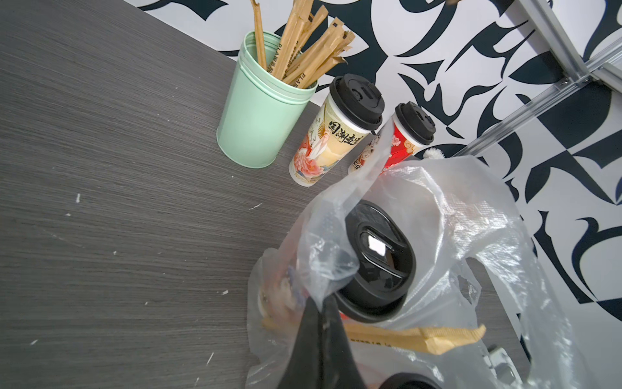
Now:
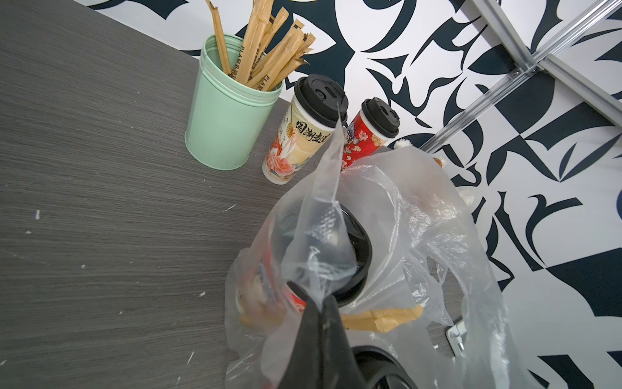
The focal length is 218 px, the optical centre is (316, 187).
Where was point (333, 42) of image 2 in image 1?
[366, 45]
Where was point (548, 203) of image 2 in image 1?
[601, 228]
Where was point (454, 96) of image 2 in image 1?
[491, 106]
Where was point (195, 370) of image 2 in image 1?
[214, 372]
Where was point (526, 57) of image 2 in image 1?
[578, 66]
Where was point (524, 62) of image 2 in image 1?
[575, 71]
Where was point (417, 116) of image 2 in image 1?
[448, 125]
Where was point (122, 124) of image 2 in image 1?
[160, 117]
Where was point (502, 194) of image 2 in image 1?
[544, 213]
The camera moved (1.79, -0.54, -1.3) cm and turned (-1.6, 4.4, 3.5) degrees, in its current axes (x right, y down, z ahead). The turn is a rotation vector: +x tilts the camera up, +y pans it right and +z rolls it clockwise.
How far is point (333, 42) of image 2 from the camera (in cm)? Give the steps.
Match in image 1: (366, 45)
Lens distortion: small, but non-square pixels can throw off triangulation
Estimated depth: about 52.5 cm
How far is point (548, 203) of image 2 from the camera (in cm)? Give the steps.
Match in image 1: (601, 228)
Lens distortion: small
Without the rotation = (601, 228) rotated by (1.6, -4.4, -3.5) degrees = (560, 203)
Disparity in x = 560 - 548 = 12 px
Pixels from centre = 560 - 316 = 244 px
Depth = (focal length * move right - pixels from centre * move ahead) / disparity = (218 * 1.79 - 244 * (-1.3)) / 12 = (390.22 - (-317.2)) / 12 = 707.42 / 12 = 59.0 cm
